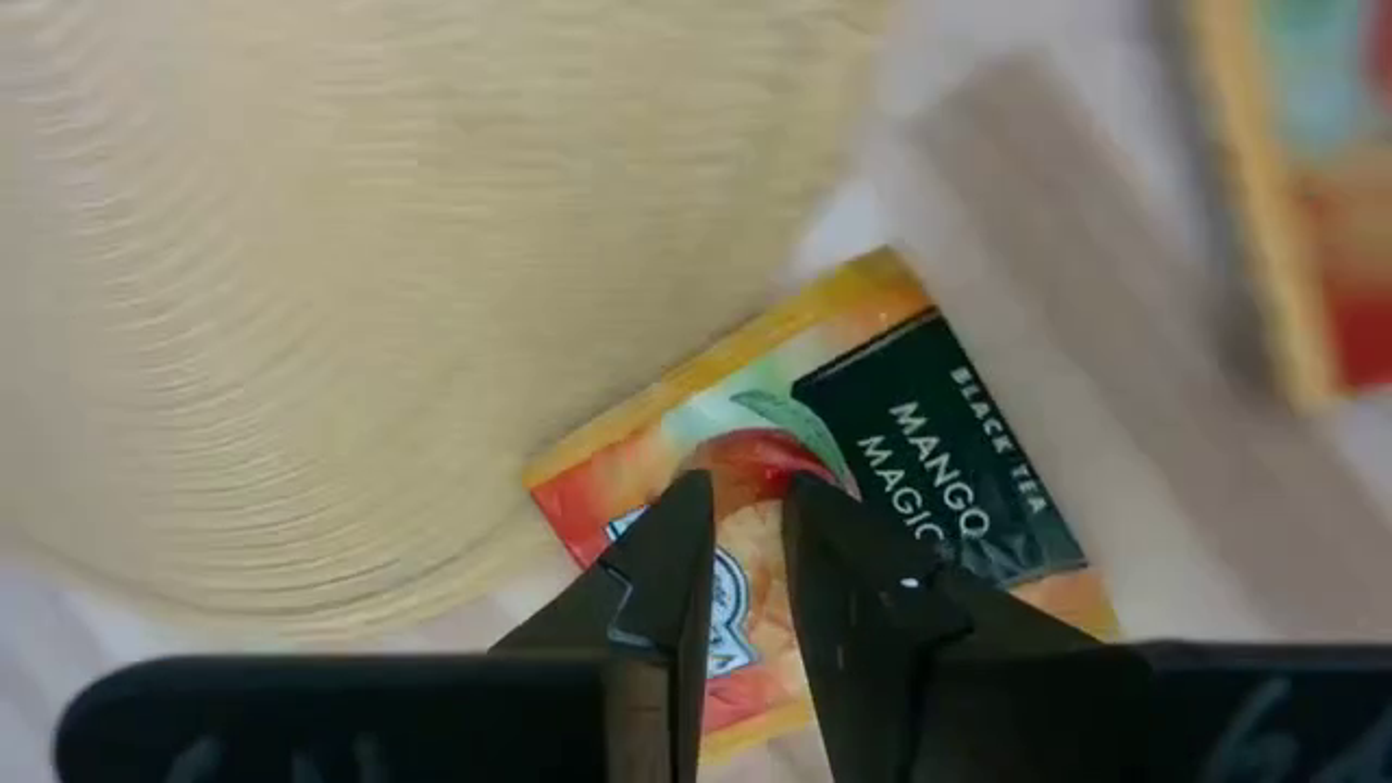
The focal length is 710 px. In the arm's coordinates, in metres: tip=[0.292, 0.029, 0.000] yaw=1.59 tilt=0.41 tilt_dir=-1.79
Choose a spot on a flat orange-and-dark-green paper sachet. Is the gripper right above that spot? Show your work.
Flat orange-and-dark-green paper sachet: at (888, 418)
Going straight down, the gripper lands at: (764, 504)
Error right in the image ~ 0.017 m
Error up in the image ~ 0.016 m
Image right, in the arm's axes = (cos(yaw), sin(yaw)) = (cos(1.59), sin(1.59)) = (-0.019, 1.000)
Image up, in the arm's axes = (-sin(yaw), cos(yaw)) = (-1.000, -0.019)
Move = error right * image right + error up * image up = 0.017 * (-0.019, 1.000) + 0.016 * (-1.000, -0.019) = (-0.016, 0.017) m
Target = tip + move = (0.292, 0.029) + (-0.016, 0.017) = (0.276, 0.046) m
Distance to move = sqrt((-0.016)**2 + 0.017**2) = 0.023 m
Lined up (within 0.02 m)? 0.023 >= 0.02, so no
